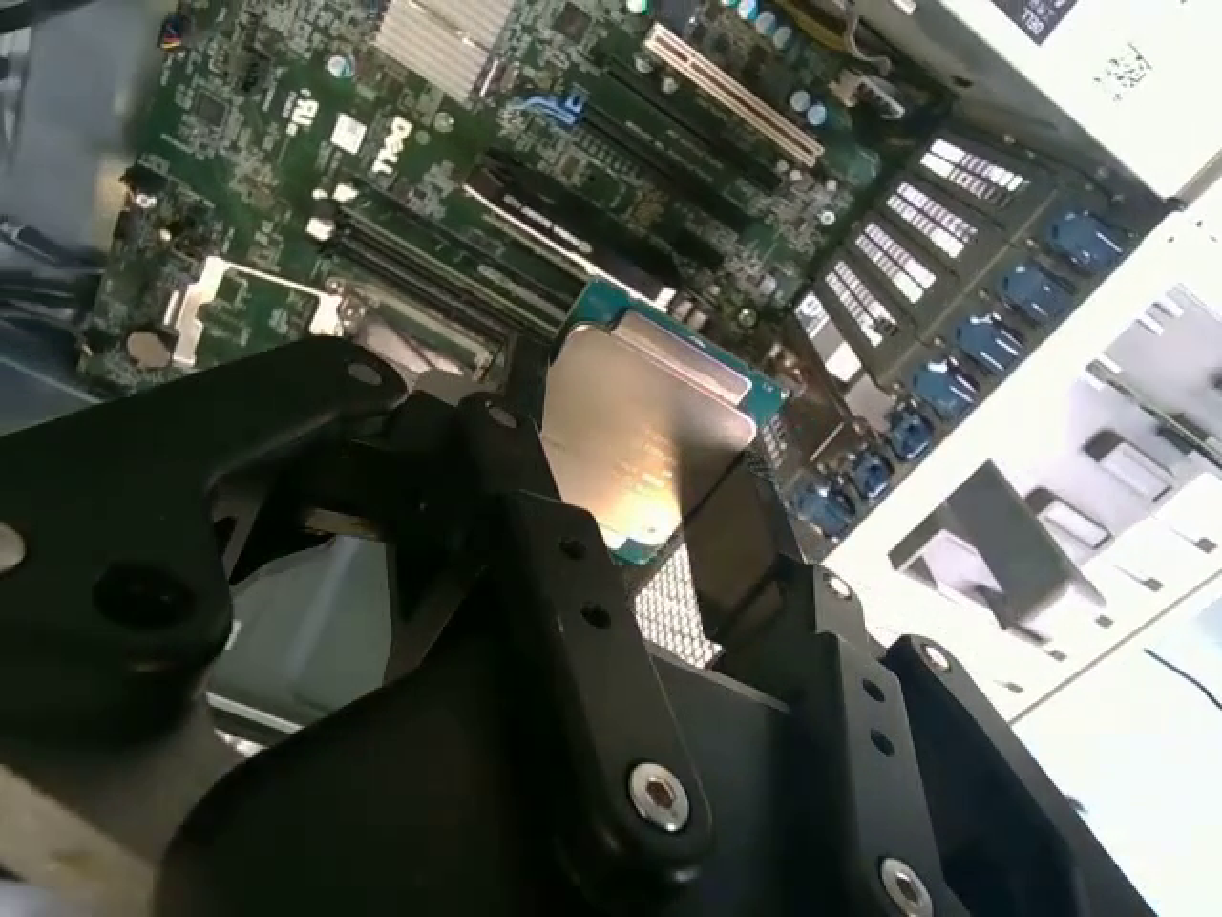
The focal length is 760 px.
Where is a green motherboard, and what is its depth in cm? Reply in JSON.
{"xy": [308, 176], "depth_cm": 33.5}
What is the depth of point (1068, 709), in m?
0.58
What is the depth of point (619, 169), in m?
0.33
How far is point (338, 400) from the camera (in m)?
0.10
